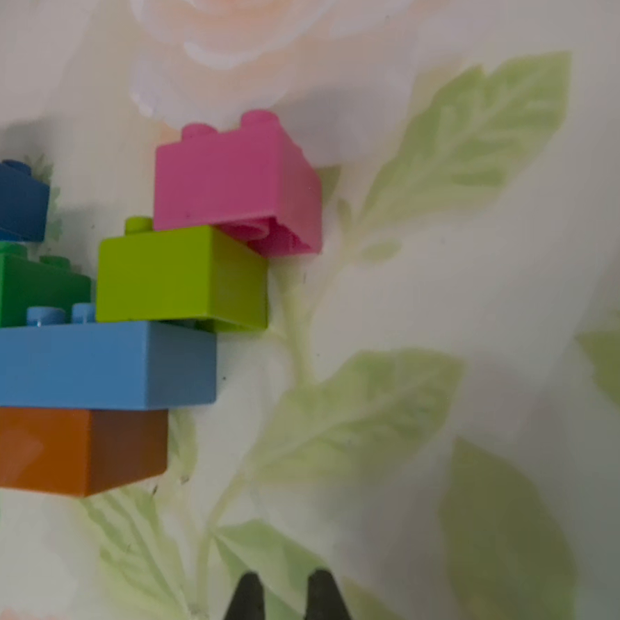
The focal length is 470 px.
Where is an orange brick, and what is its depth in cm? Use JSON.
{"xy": [78, 450], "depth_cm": 11.2}
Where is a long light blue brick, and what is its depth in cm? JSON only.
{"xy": [87, 363], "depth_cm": 11.1}
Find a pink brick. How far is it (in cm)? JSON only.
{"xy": [235, 182], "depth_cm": 10.4}
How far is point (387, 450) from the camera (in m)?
0.115
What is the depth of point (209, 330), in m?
0.130
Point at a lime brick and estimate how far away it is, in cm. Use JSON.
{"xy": [181, 279], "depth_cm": 10.6}
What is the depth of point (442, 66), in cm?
11.8
